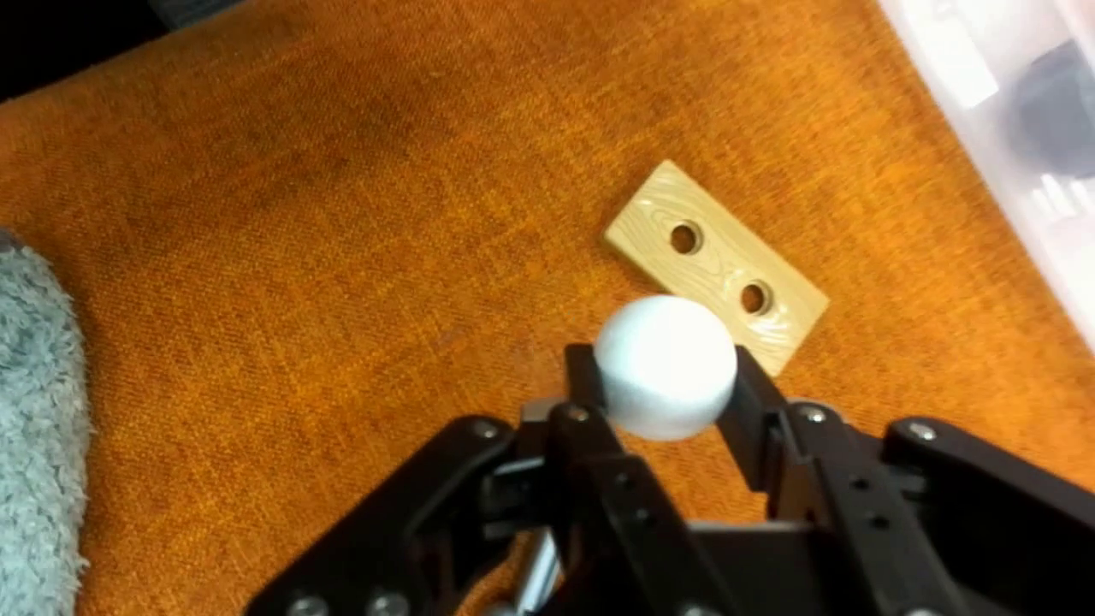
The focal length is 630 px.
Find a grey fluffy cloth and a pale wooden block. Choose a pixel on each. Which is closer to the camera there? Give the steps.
Grey fluffy cloth: pixel (38, 435), depth ≈ 19.1 cm
Pale wooden block: pixel (722, 267), depth ≈ 24.4 cm
Compare the depths: 19.1 < 24.4
Closer to the camera: grey fluffy cloth
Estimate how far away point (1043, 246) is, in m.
0.268
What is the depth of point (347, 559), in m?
0.087
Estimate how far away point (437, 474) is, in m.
0.105
